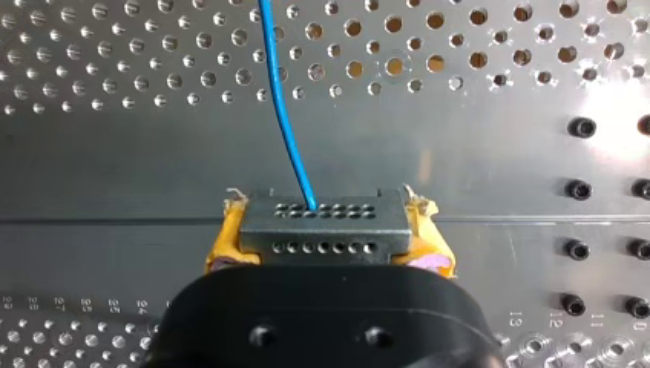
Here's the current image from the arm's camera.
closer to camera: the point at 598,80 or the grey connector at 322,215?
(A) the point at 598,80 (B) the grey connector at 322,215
(B) the grey connector at 322,215
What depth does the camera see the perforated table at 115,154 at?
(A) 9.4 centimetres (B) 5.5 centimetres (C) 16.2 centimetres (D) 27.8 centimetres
(D) 27.8 centimetres
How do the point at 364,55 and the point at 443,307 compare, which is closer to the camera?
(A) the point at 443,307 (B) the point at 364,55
(A) the point at 443,307
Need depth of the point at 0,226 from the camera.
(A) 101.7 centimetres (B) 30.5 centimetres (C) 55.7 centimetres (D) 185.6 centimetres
(B) 30.5 centimetres
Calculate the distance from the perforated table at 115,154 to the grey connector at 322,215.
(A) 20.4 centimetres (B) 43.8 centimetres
(A) 20.4 centimetres
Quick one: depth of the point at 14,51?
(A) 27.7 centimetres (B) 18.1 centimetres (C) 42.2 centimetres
(A) 27.7 centimetres
